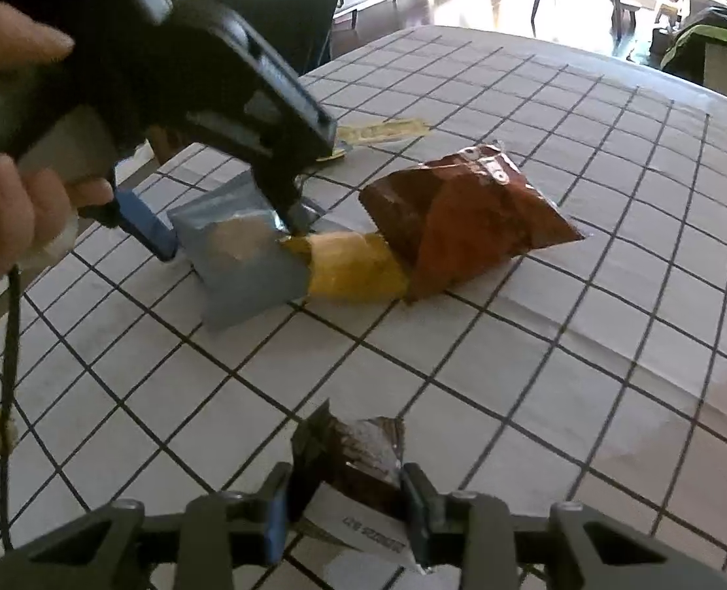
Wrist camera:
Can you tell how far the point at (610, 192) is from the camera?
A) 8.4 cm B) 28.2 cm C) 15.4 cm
B)
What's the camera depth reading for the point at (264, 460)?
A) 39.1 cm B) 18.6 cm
B)
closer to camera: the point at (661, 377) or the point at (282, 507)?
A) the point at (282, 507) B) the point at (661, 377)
A)
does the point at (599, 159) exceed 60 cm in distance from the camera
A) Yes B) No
B)
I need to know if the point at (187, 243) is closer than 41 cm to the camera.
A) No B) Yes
B)
